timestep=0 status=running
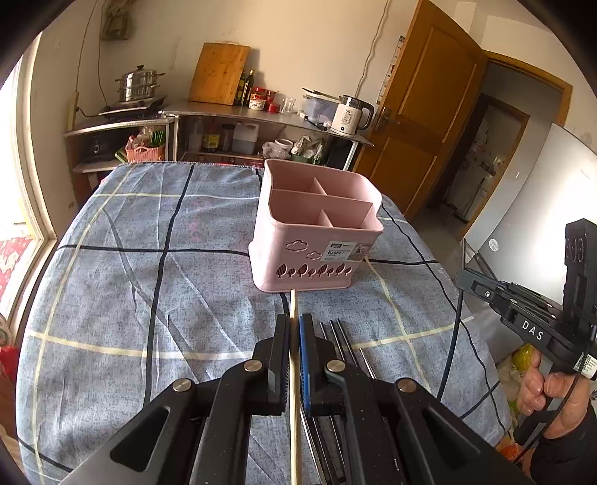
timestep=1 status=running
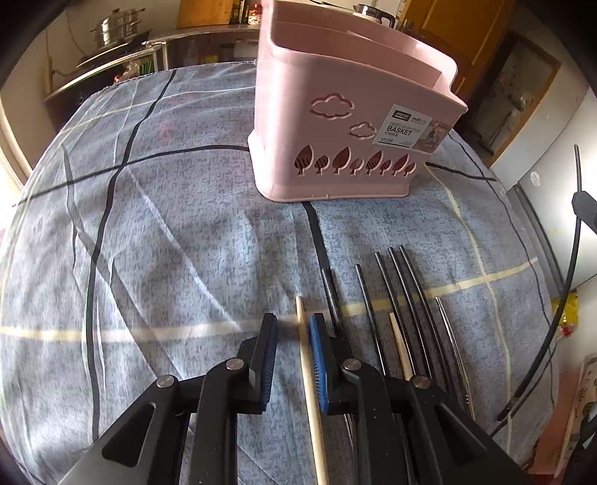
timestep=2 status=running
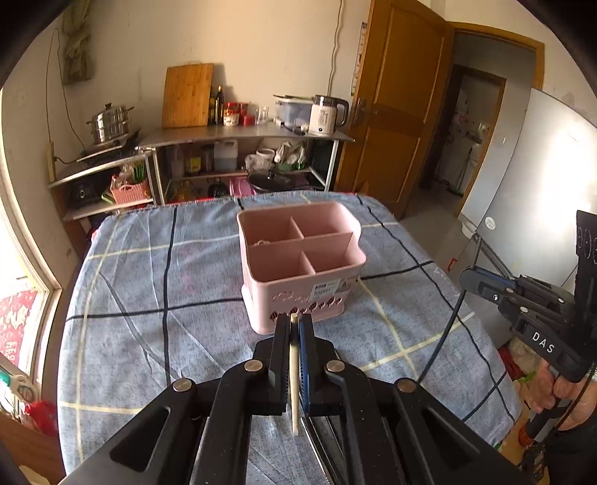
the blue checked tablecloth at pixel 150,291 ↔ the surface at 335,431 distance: 343mm
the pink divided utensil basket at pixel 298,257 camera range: 291mm
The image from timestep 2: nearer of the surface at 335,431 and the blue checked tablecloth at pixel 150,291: the surface at 335,431
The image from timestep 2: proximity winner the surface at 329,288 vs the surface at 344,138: the surface at 329,288
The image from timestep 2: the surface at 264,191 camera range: 1267mm
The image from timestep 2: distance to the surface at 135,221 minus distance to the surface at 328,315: 95mm
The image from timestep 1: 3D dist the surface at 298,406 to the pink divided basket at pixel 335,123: 161mm
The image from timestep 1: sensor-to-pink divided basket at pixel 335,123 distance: 116mm
